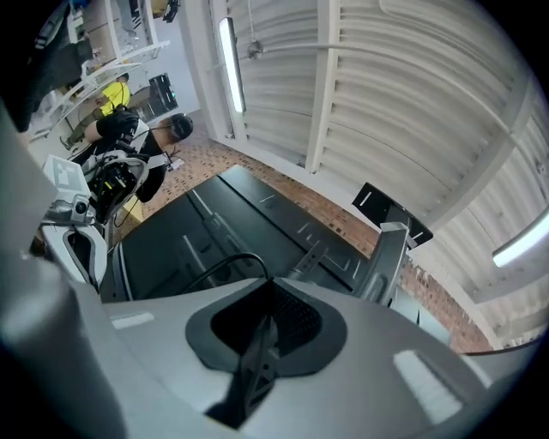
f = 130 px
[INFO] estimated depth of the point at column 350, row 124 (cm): 98.3
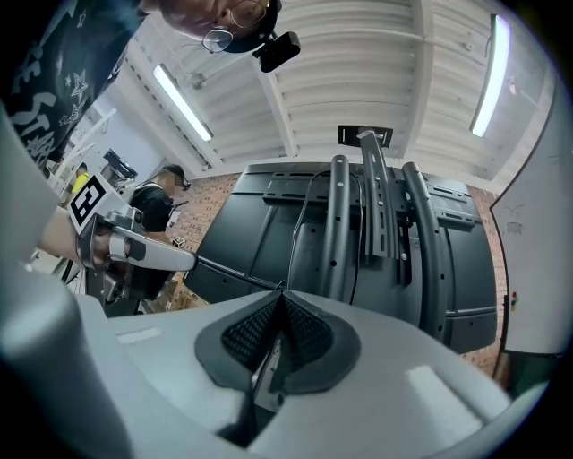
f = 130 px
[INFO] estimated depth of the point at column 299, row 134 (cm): 158.1
